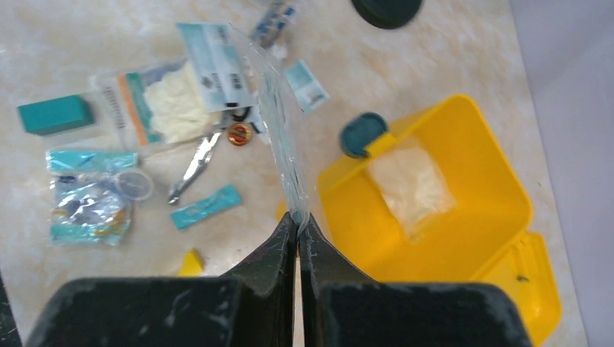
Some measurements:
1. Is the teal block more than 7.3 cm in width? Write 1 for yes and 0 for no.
0
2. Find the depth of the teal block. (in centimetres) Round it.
29 cm.
